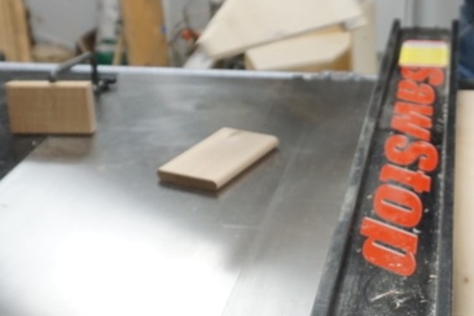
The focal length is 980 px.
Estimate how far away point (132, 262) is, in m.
0.954
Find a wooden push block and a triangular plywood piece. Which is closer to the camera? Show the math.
Wooden push block: at (216, 159), depth ≈ 111.1 cm
Triangular plywood piece: at (276, 5), depth ≈ 126.5 cm
Comparison: 111.1 < 126.5
Closer to the camera: wooden push block
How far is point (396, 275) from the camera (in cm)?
87.2
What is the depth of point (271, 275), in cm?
93.3
